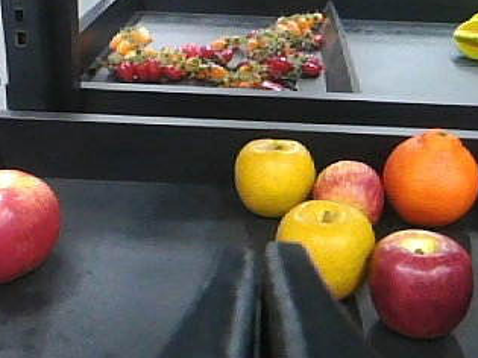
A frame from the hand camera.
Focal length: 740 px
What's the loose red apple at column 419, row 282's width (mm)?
About 76 millimeters, judging by the image.
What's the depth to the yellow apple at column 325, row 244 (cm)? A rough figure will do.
The camera is 60 centimeters from the yellow apple at column 325, row 244.
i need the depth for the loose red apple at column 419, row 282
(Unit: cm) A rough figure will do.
The depth is 55 centimeters.
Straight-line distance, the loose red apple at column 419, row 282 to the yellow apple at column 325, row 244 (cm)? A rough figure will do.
About 8 centimeters.
